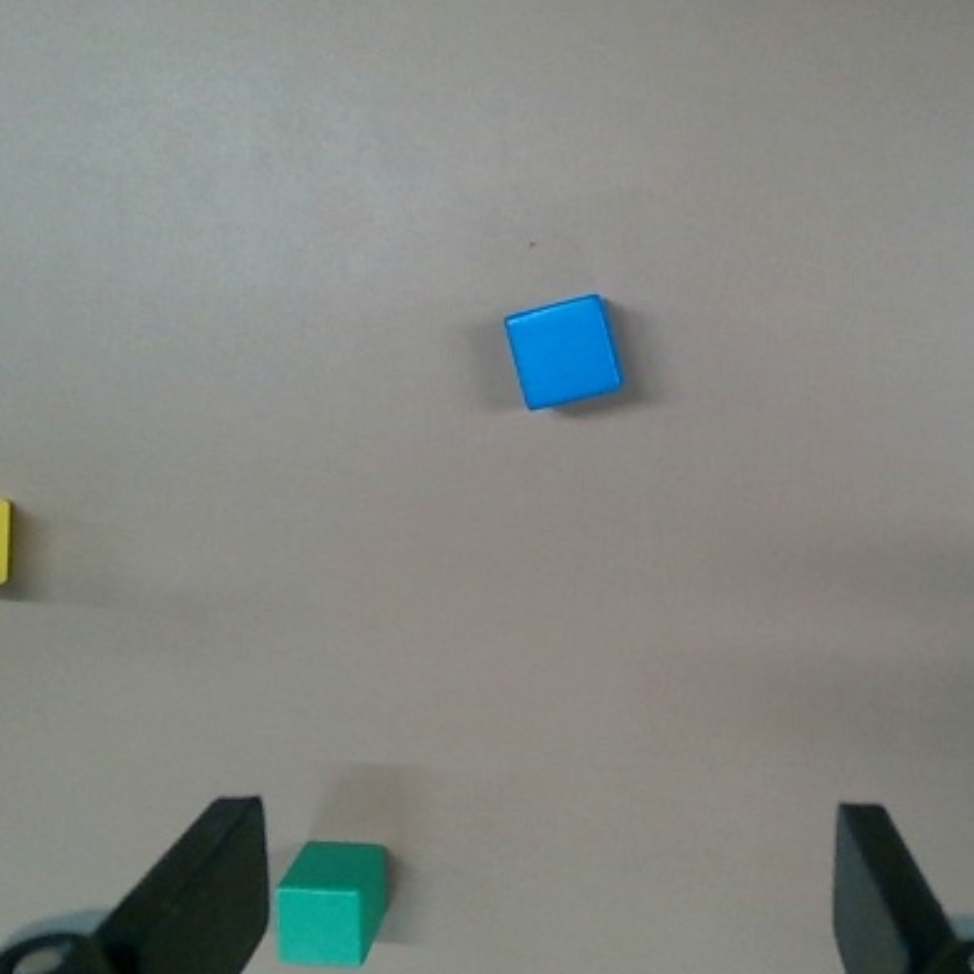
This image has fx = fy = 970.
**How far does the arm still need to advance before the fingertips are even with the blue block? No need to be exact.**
Depth-wise, along the approach, the blue block lies in front of the fingers by 34 centimetres.

